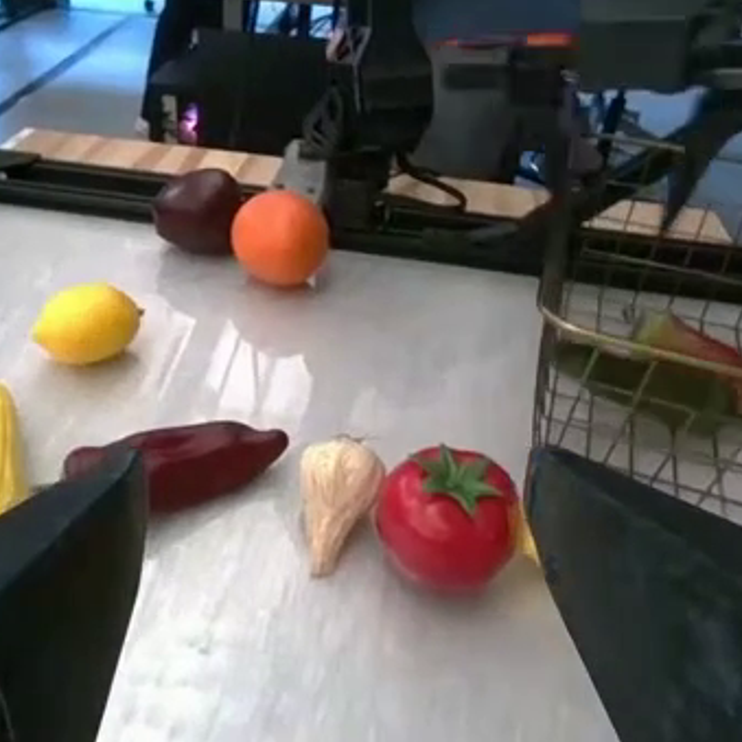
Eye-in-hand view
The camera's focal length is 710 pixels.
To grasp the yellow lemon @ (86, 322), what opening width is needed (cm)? The yellow lemon @ (86, 322) measures 6.0cm across.
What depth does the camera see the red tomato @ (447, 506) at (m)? From where the picture was taken, the red tomato @ (447, 506) is about 0.322m away.
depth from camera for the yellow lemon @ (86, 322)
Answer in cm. From the viewpoint of this photo, the yellow lemon @ (86, 322) is 45.6cm away.
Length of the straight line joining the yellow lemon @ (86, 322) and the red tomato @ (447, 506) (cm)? Going straight from the yellow lemon @ (86, 322) to the red tomato @ (447, 506) covers 25.6cm.
